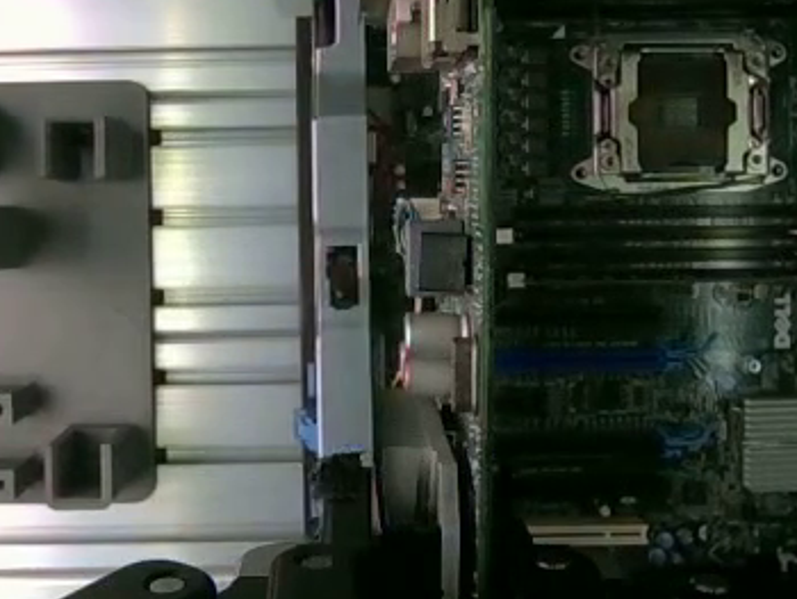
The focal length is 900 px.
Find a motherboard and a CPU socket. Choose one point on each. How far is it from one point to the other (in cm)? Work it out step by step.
Motherboard: pixel (711, 169), depth ≈ 42.2 cm
CPU socket: pixel (679, 101), depth ≈ 42.1 cm
Gap in the image plane ≈ 3.6 cm
Depth gap = 42.2 − 42.1 = 0.1 cm
Total distance = √(gap in the image plane² + depth gap²) = √(3.6² + 0.1²) = 3.6 cm
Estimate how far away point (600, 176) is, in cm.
42.3
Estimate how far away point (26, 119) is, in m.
0.439
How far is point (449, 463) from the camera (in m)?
0.131
